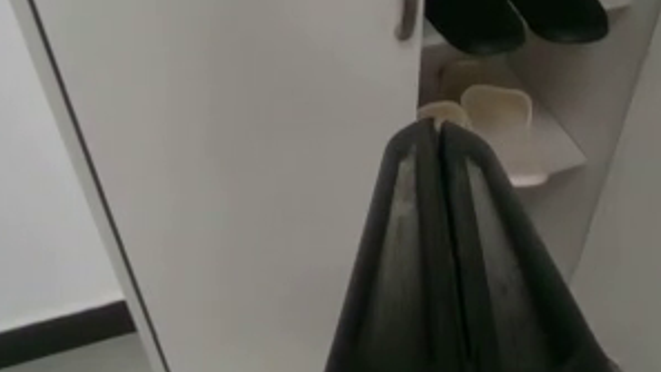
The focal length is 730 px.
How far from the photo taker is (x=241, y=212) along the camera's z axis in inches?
23.71

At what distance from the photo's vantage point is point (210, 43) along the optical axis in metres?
0.483

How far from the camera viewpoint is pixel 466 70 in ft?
2.973

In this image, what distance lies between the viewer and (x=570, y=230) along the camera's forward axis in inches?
37.66

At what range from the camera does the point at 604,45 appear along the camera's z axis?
2.509 ft

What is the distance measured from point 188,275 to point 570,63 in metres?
0.500

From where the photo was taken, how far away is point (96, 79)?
1.549ft

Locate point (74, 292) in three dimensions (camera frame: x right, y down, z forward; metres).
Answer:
(-0.353, 0.147, 1.035)

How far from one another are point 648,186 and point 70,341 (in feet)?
2.687

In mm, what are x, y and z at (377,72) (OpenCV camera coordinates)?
(36, -86, 552)

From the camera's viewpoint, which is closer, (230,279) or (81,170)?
(81,170)

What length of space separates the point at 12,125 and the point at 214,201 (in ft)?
1.202

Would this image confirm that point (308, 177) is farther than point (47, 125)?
No

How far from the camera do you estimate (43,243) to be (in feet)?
3.146

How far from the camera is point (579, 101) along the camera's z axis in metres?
0.843

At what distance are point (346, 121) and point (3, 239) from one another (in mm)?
567

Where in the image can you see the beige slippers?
(497,125)

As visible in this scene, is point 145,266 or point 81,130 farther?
point 145,266
